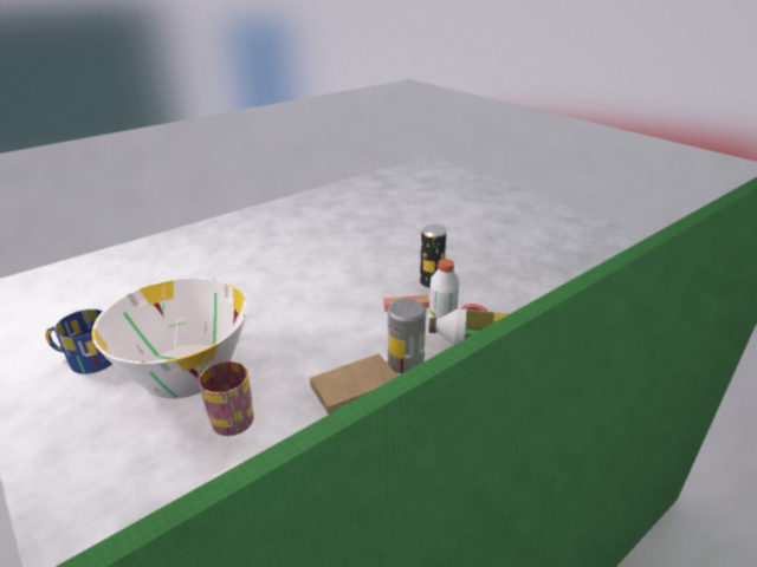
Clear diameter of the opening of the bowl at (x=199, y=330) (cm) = 24
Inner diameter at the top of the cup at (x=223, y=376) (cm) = 7
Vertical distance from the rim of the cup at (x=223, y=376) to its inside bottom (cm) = 9
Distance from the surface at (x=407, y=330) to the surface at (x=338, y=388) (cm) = 15
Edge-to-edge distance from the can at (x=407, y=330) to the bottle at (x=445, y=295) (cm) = 10
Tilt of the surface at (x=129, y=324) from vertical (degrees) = 23
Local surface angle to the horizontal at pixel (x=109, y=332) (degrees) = 69
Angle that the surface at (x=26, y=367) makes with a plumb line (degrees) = 90
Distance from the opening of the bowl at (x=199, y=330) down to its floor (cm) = 12
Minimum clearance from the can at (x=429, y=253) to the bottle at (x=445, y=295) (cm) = 8
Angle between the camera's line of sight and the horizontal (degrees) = 32
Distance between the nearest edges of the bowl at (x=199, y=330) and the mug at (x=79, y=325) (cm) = 3
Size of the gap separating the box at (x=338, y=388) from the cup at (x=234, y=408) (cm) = 10
